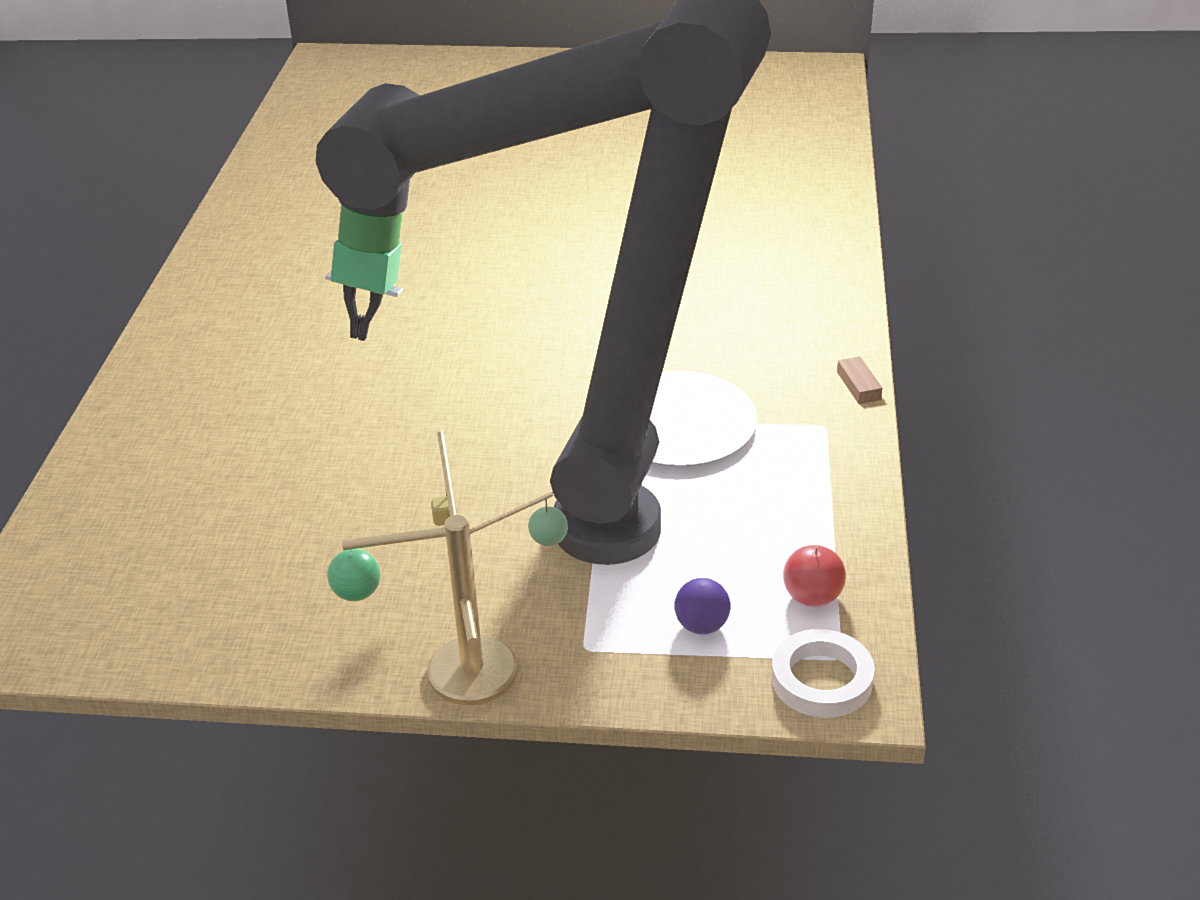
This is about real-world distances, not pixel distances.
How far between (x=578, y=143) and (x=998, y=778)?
1351mm

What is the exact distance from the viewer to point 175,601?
187.7 centimetres

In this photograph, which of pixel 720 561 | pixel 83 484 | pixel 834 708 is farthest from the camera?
pixel 83 484

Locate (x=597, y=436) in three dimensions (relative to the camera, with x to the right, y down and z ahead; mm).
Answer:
(-3, -16, 1818)

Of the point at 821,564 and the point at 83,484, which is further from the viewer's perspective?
the point at 83,484

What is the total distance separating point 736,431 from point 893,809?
88.6 centimetres

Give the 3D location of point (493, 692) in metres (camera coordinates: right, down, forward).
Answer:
(-0.120, 0.273, 1.730)

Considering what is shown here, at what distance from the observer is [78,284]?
158.12 inches

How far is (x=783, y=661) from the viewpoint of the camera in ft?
5.711

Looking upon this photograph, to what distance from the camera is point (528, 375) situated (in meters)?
2.232

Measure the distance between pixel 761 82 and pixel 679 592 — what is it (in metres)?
1.495

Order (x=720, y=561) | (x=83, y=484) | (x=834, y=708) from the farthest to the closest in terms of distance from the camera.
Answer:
(x=83, y=484) > (x=720, y=561) > (x=834, y=708)

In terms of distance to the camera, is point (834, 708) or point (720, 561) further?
point (720, 561)

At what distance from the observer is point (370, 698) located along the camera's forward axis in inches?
68.68

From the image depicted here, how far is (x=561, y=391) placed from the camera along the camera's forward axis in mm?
2199

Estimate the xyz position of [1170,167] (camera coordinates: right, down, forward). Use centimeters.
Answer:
(162.4, -80.4, 437.4)

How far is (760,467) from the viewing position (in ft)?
6.734

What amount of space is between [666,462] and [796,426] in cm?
20.6

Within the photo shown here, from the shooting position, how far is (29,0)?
5179 millimetres

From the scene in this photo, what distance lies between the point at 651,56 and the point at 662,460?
2.260 feet

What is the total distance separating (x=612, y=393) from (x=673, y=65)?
0.426 meters

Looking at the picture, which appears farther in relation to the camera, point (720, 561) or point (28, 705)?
point (720, 561)

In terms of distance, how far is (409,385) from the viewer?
2.219m
